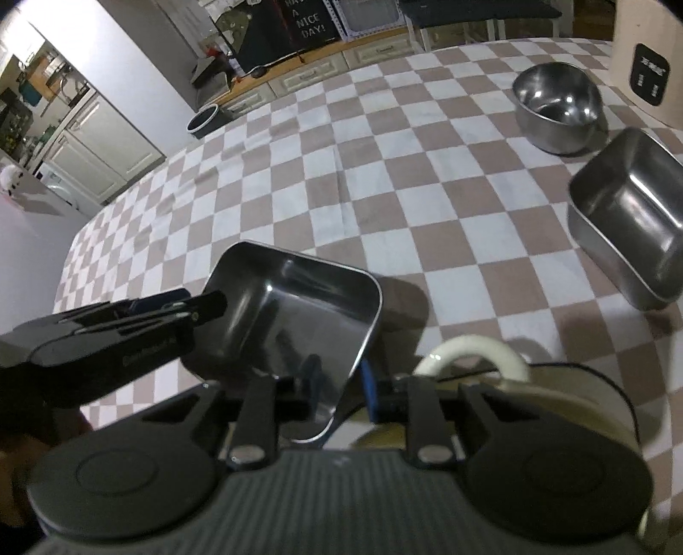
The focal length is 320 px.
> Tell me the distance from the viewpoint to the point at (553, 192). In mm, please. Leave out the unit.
208
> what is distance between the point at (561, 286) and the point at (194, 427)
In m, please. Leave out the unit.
0.225
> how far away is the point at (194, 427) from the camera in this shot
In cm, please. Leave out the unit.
6.4
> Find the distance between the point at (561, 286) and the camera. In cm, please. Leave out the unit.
18.3
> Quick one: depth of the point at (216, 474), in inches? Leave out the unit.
1.9
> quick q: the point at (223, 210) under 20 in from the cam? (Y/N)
Y.
